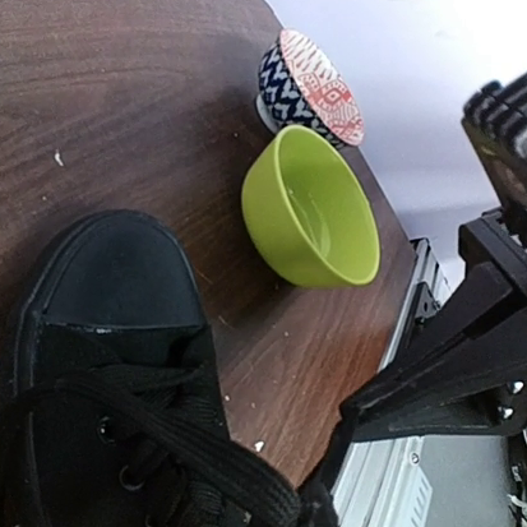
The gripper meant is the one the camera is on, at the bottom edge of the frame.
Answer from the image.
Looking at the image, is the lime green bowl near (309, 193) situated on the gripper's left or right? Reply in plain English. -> Relative to my fingers, the lime green bowl near (309, 193) is on my right.
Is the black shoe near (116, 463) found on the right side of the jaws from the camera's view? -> no
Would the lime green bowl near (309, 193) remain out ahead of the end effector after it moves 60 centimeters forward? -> no
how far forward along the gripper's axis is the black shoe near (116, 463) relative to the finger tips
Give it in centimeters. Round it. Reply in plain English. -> Along the gripper's pointing direction, the black shoe near (116, 463) lies ahead of the fingertips by 2 centimeters.
